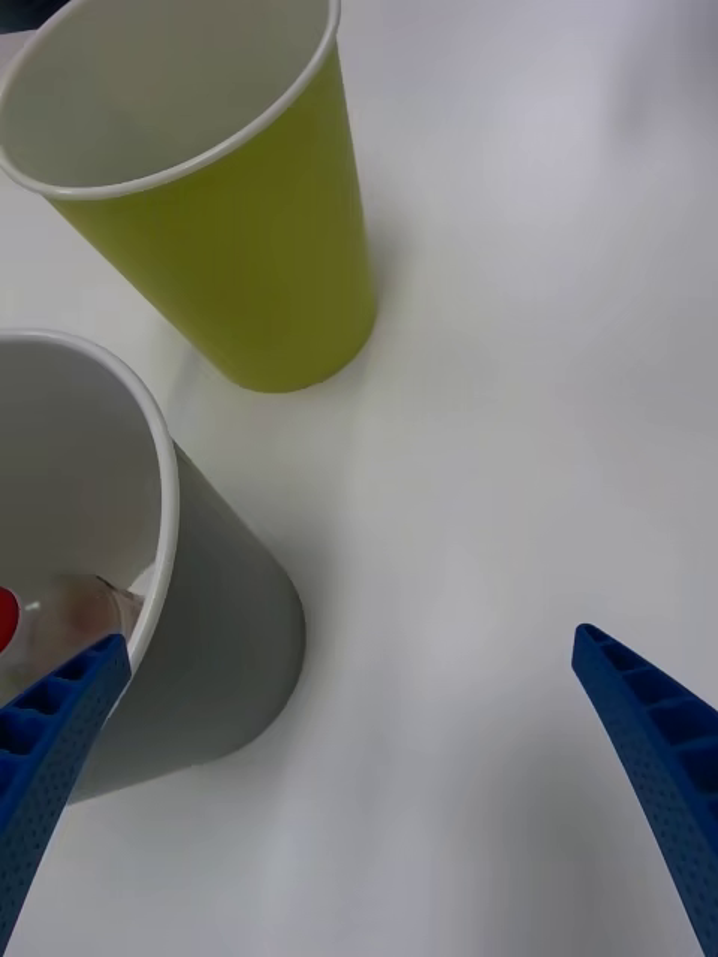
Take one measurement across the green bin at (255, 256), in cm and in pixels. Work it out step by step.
True size ≈ 19.2 cm
Edges: (42, 196), (359, 196)
Apparent size = 359 - 42 = 317 px
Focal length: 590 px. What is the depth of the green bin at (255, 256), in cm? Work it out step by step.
Distance = focal length · true size / apparent size = 590 · 19.2 / 317 = 35.7 cm
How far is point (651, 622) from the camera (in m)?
0.360
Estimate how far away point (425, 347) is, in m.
0.473
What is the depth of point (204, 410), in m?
0.501
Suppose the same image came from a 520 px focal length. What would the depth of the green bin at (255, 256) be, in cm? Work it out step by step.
Distance = focal length · true size / apparent size = 520 · 19.2 / 317 = 31.5 cm
